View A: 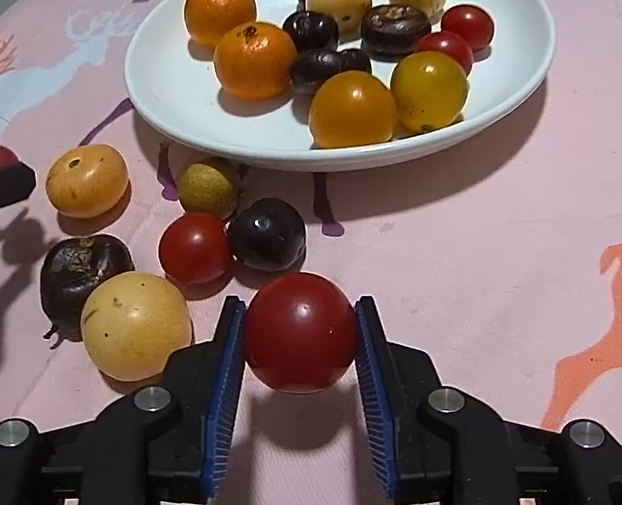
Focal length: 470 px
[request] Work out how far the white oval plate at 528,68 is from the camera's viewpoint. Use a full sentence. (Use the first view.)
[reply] The white oval plate at 528,68 appears at a camera distance of 207 mm.
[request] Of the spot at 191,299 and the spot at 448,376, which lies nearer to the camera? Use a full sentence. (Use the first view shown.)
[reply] Comparing the spot at 191,299 and the spot at 448,376, the smaller distance from the camera belongs to the spot at 448,376.
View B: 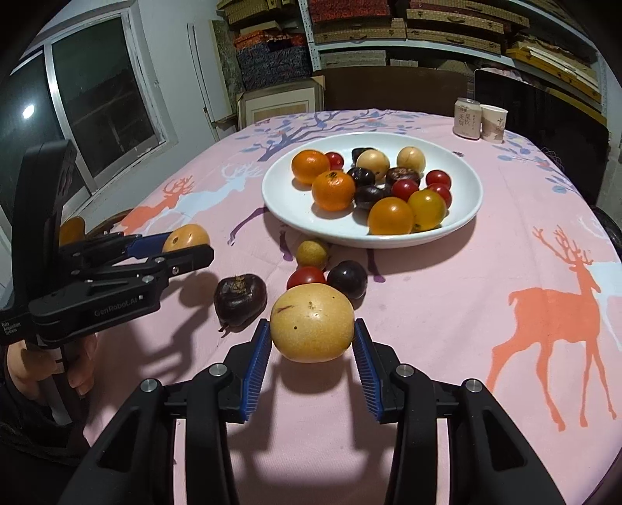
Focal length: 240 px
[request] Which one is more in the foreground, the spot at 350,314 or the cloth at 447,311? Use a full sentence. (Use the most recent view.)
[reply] Of the cloth at 447,311 and the spot at 350,314, the one nearer the lens is the spot at 350,314.
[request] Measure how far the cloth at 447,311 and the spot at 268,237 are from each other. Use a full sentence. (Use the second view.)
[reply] Taking depth into account, the cloth at 447,311 and the spot at 268,237 are 184 mm apart.
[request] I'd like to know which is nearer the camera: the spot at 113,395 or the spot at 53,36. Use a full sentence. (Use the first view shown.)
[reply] Of the spot at 113,395 and the spot at 53,36, nearest the camera position is the spot at 113,395.
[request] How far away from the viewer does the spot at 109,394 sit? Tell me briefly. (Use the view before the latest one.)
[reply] The spot at 109,394 sits 172 mm from the camera.
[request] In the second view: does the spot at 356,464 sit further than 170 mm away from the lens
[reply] no
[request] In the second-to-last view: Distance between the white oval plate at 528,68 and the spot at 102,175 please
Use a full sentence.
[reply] The actual distance between the white oval plate at 528,68 and the spot at 102,175 is close to 215 mm.
